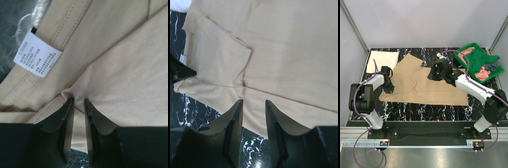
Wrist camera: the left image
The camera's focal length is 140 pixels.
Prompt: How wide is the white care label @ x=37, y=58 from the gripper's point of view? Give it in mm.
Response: 32 millimetres

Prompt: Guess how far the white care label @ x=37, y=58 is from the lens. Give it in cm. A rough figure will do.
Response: 12 centimetres

